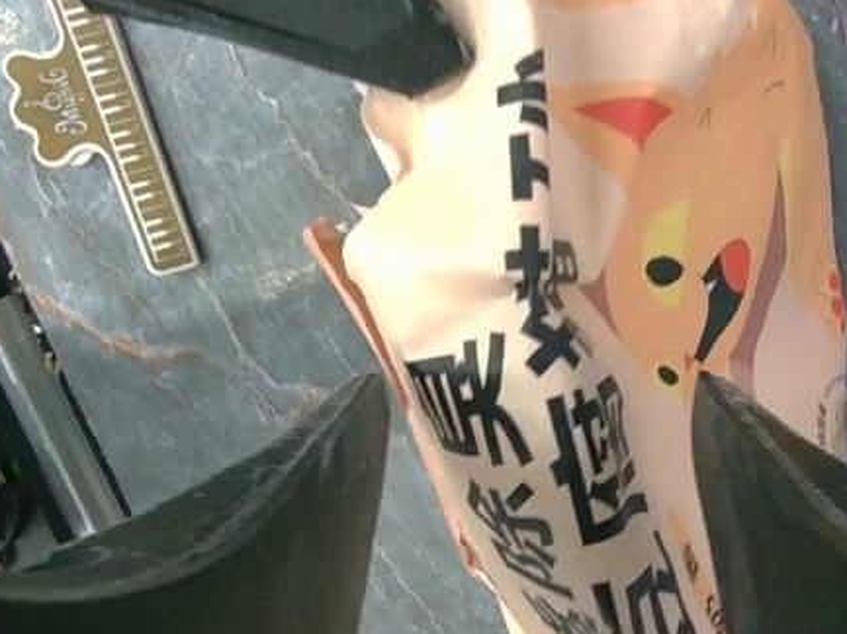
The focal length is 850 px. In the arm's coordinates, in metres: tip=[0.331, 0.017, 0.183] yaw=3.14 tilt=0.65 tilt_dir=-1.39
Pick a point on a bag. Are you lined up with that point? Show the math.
Bag: pixel (585, 261)
Spot straight below the gripper: (538, 397)
Offset right in the picture ≈ 0.008 m
Offset up in the picture ≈ 0.023 m
Picture right, in the arm's axes = (cos(yaw), sin(yaw)) = (cos(3.14), sin(3.14)) = (-1.000, 0.002)
Picture up, in the arm's axes = (-sin(yaw), cos(yaw)) = (-0.002, -1.000)
Move = offset right × picture right + offset up × picture up = 0.008 × (-1.000, 0.002) + 0.023 × (-0.002, -1.000) = (-0.008, -0.023) m
Goal = tip + move = (0.331, 0.017) + (-0.008, -0.023) = (0.323, -0.006) m
Length of the move = √((-0.008)² + (-0.023)²) = 0.024 m
Lined up (within 0.02 m)? 0.024 ≥ 0.02, so no
